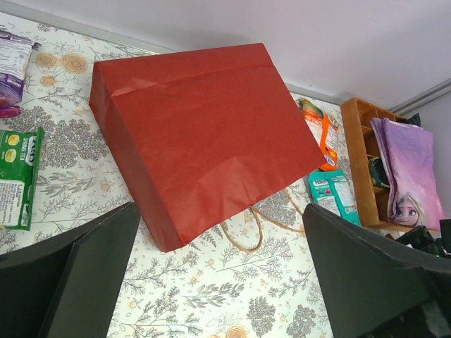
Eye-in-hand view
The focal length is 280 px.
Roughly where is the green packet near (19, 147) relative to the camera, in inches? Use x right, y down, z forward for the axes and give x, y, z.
(-10.9, -1.3, 14.2)
